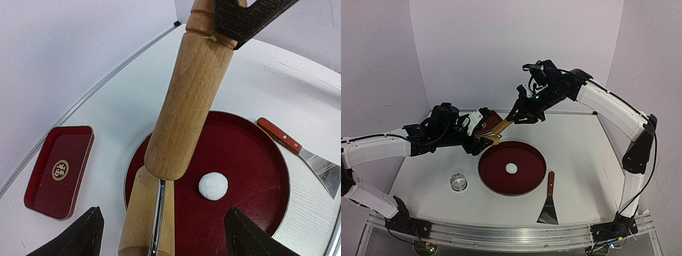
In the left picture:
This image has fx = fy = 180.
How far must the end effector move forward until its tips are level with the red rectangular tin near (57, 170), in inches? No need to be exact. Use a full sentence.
The axial distance from the jaws to the red rectangular tin near (57, 170) is 9 inches.
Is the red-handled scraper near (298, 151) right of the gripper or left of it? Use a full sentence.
With respect to the fingers, the red-handled scraper near (298, 151) is located on the right.
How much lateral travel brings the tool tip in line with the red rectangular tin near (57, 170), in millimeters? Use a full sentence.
Seen from the wrist camera, the red rectangular tin near (57, 170) is offset from the fingertips by 271 millimeters to the left.
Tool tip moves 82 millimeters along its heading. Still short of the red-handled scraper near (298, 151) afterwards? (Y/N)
Y
